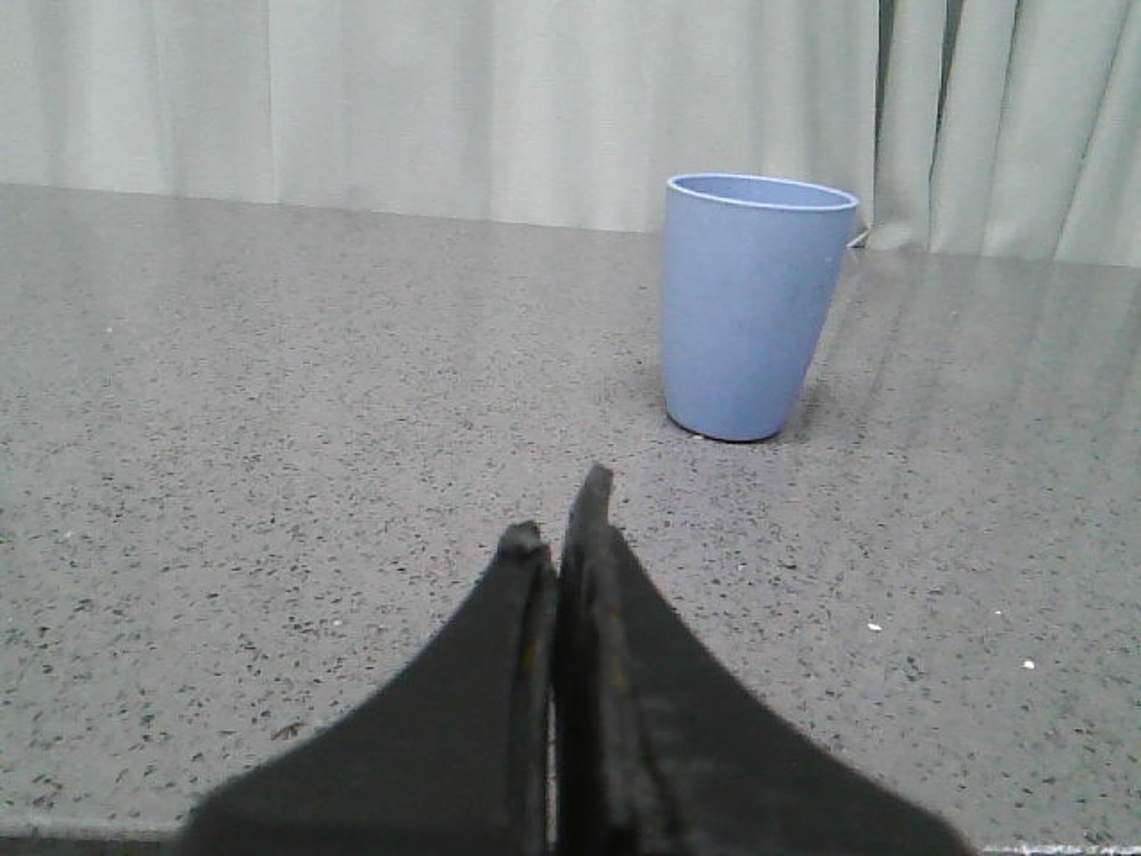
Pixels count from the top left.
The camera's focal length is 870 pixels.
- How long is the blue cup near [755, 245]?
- approximately 0.121m
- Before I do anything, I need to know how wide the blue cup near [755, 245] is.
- approximately 0.069m
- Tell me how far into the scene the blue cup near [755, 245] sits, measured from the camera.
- approximately 0.339m
